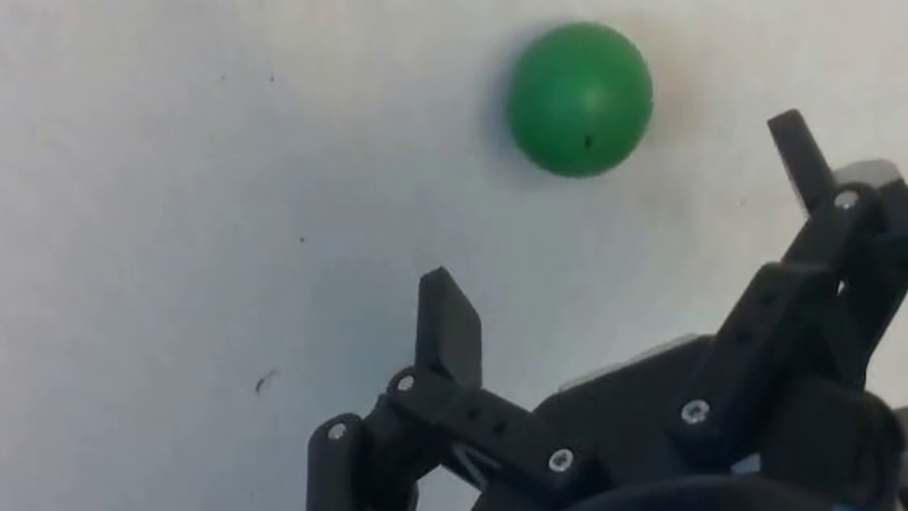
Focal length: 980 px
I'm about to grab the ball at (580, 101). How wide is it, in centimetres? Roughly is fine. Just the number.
4
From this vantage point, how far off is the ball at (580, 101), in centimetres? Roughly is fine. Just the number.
28
